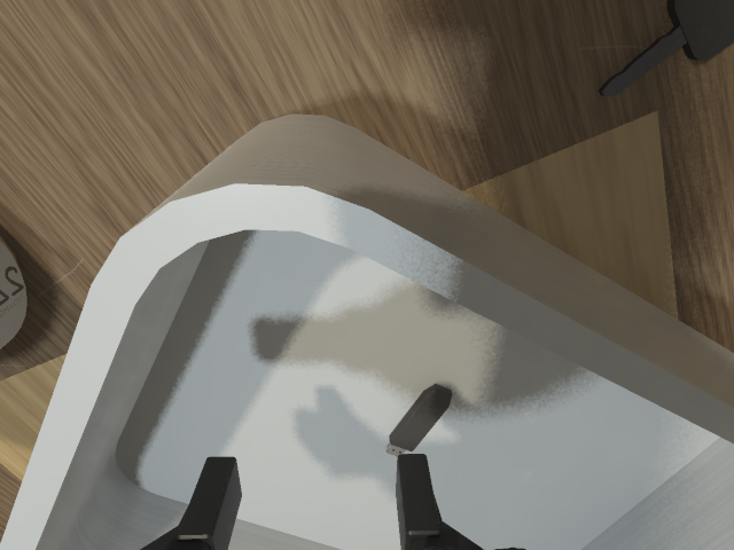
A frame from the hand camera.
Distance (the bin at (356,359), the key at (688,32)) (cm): 15.9
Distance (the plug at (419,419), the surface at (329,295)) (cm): 7.3
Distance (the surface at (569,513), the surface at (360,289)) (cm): 18.3
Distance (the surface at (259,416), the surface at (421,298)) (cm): 9.1
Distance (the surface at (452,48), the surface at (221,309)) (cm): 12.3
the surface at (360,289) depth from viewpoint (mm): 170
